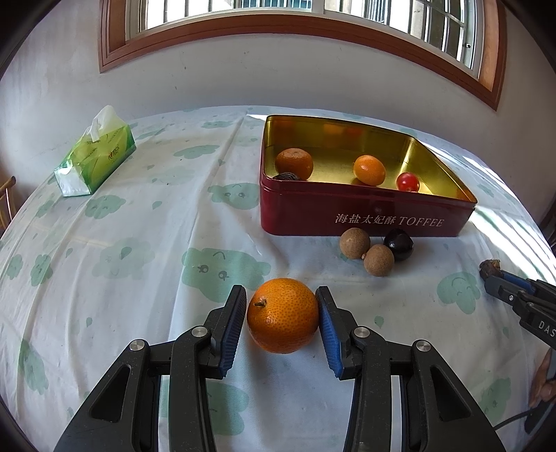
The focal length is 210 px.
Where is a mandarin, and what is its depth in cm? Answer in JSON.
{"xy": [283, 314], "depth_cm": 9.4}
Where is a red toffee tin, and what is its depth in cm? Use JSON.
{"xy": [365, 212], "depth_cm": 15.8}
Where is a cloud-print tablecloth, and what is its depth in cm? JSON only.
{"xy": [139, 215], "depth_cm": 18.5}
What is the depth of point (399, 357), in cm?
6.3
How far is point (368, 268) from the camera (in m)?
0.15
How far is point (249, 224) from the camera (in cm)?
18.2
